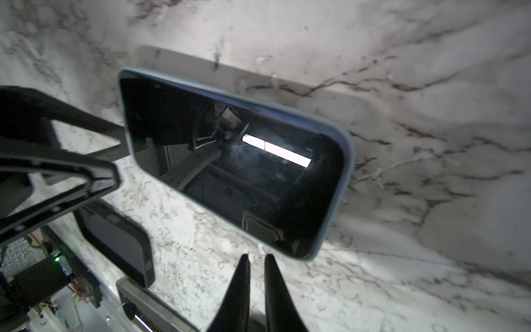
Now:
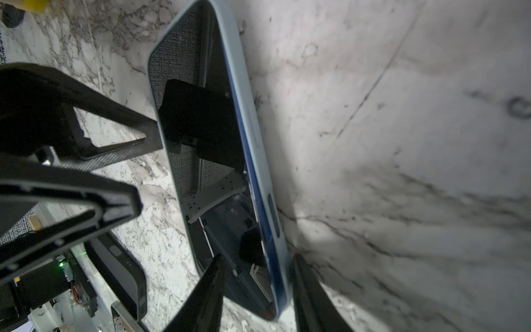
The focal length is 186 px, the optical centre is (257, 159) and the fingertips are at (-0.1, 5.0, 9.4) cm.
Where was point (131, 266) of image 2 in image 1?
[132, 230]
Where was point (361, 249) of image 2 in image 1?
[386, 95]
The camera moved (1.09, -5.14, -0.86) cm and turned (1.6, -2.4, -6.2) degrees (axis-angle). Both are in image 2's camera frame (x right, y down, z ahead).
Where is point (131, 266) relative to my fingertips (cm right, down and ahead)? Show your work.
In image 1: (132, 230)
Lens distortion: small
Without the rotation = (132, 230) rotated by (-1.6, 2.4, 6.2) degrees = (135, 221)
Disparity in y = 221 − 266 = -45 px
Pixels from centre = 221 − 159 = 62 px
Depth = (focal length × move down − pixels from centre × move ahead) ÷ disparity = (186 × (-5.14) − 62 × (-0.86)) ÷ (-45) = (-956.04 − (-53.32)) ÷ (-45) = -902.72 ÷ (-45) = 20.1 cm
Right of the camera ≈ -13.7 cm
Down from the camera ≈ 10.8 cm
From the fingertips = (right, down, depth) − fingertips = (-13.7, 10.8, 20.1) − (-0.1, 5.0, 9.4) = (-13.6, 5.8, 10.7) cm
Between the fingers? no
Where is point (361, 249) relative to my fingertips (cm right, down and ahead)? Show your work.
In image 1: (386, 95)
Lens distortion: small
Without the rotation = (386, 95) rotated by (-1.6, 2.4, 6.2) degrees = (403, 114)
Disparity in y = 114 − 249 = -135 px
Pixels from centre = 114 − 159 = -45 px
Depth = (focal length × move down − pixels from centre × move ahead) ÷ disparity = (186 × (-5.14) − (-45) × (-0.86)) ÷ (-135) = (-956.04 − 38.7) ÷ (-135) = -994.74 ÷ (-135) = 7.4 cm
Right of the camera ≈ 4.1 cm
Down from the camera ≈ 3.3 cm
From the fingertips = (right, down, depth) − fingertips = (4.1, 3.3, 7.4) − (-0.1, 5.0, 9.4) = (4.2, -1.7, -2.0) cm
Between the fingers? no
